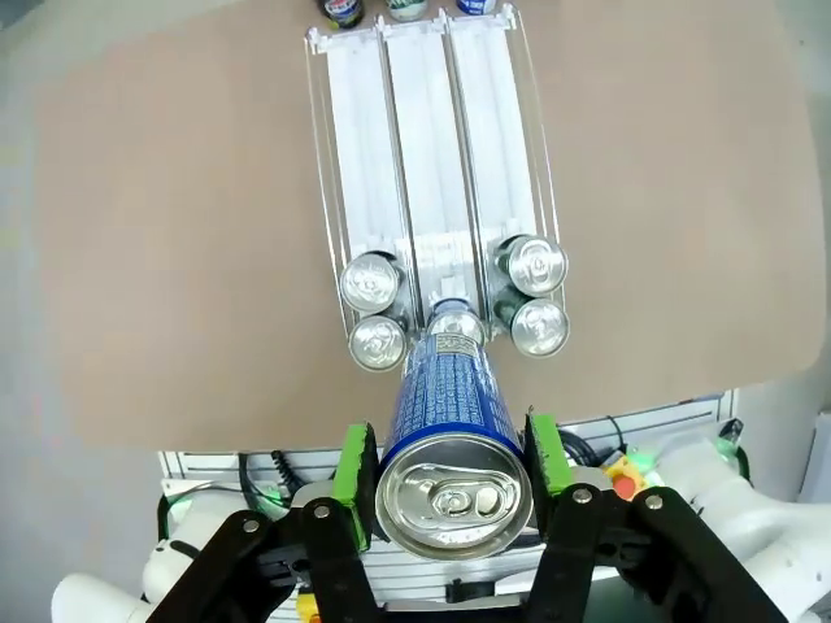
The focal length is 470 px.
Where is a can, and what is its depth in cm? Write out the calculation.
Pixel: (535, 321)
Opposite edges: (521, 351), (538, 298)
Apparent span = sqrt((538 - 521)^2 + (351 - 298)^2) = 56 px
Physical span: about 4.8 cm
Depth = focal length * physical span / apparent span = 470 * 4.8 / 56 = 40.3 cm
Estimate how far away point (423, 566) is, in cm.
75.7
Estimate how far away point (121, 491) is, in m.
1.549
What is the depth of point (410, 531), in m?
0.146
